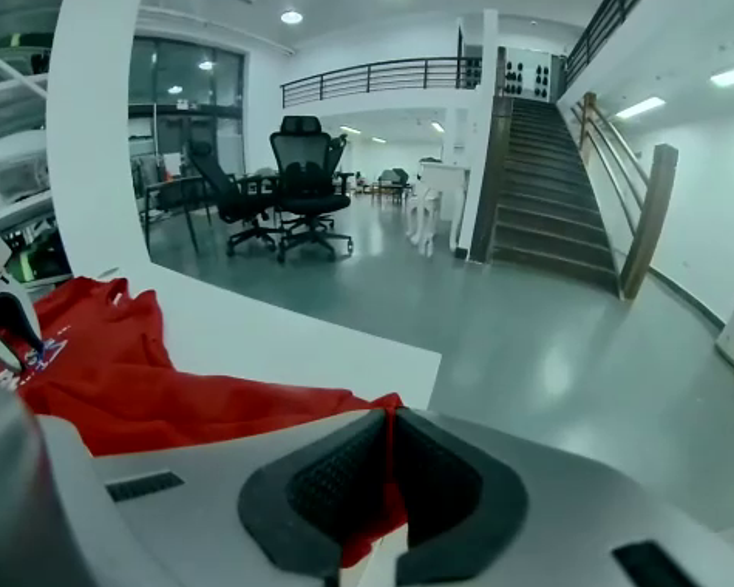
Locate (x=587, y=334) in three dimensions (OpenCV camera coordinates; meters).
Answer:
(1.265, 0.241, 0.991)

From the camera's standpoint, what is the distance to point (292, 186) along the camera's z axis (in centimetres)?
172.8

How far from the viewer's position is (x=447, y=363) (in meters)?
0.936

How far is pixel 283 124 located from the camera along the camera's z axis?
166.8 centimetres

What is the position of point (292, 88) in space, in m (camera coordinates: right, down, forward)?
(-2.040, -5.249, 4.795)

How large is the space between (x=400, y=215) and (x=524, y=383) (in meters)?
3.099

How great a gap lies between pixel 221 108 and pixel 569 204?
7208 millimetres

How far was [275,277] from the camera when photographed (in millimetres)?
1618

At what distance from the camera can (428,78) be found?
3854 millimetres

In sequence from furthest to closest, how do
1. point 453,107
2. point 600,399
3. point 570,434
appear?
1. point 453,107
2. point 600,399
3. point 570,434

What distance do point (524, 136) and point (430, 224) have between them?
2480 mm

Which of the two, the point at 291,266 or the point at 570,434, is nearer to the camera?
the point at 570,434

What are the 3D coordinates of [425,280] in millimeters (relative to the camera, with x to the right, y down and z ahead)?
(406, -91, 1575)

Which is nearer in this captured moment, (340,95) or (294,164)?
(294,164)

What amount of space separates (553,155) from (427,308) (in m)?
3.204

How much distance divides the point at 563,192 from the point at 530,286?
1589 mm

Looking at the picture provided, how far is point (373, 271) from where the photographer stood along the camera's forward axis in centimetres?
169.7

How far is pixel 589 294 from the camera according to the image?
1.344 meters

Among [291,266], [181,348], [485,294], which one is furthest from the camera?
[291,266]

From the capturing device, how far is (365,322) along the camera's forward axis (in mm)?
1191

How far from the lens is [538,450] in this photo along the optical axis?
55mm

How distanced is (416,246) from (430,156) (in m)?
3.688
